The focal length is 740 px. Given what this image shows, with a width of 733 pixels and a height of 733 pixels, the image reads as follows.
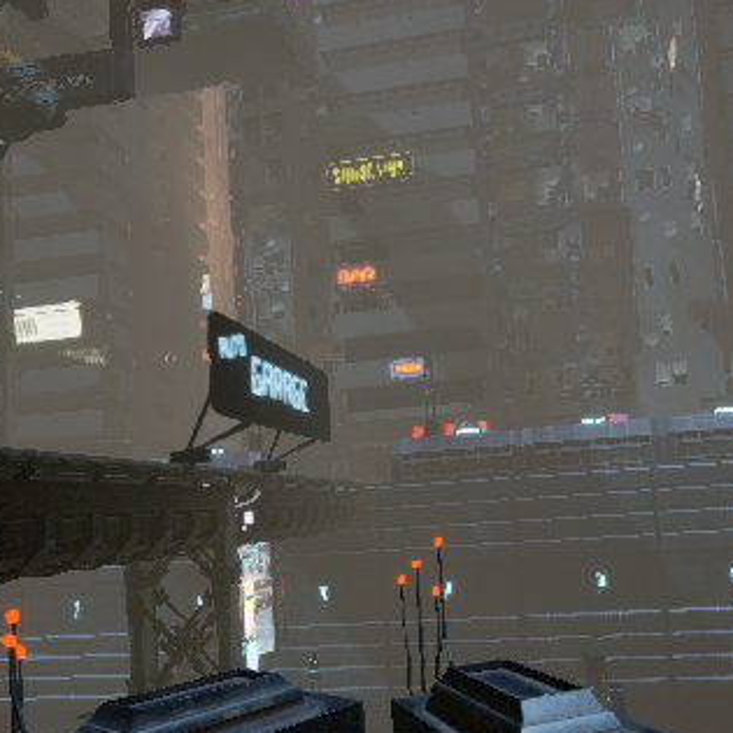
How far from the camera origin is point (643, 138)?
45813 millimetres

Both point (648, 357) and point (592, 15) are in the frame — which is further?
point (592, 15)

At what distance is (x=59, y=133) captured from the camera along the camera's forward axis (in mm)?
55541

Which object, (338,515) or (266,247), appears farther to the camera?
(266,247)

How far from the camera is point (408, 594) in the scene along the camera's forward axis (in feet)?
106

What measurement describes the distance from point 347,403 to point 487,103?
20175 mm

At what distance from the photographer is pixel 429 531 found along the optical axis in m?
32.3

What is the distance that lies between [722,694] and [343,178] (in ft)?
113

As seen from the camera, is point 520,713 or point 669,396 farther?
point 669,396

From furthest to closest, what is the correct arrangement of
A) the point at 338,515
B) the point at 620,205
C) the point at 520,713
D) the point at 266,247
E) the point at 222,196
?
the point at 222,196, the point at 266,247, the point at 620,205, the point at 338,515, the point at 520,713

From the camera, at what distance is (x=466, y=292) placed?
145ft

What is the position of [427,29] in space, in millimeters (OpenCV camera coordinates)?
(3928, -20047, 47189)

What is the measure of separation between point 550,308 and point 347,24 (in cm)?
2138

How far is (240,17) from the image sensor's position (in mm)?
44506

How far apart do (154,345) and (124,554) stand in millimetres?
43661

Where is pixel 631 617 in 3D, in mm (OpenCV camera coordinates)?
(11234, 10628, 29561)

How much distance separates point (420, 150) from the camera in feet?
152

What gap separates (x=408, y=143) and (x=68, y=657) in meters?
33.7

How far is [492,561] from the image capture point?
31.4 m

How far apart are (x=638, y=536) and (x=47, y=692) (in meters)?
28.4

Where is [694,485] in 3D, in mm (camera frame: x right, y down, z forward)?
(13985, 5081, 30107)

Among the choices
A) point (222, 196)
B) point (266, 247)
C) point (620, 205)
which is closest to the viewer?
point (620, 205)

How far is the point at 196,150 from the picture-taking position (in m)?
70.0
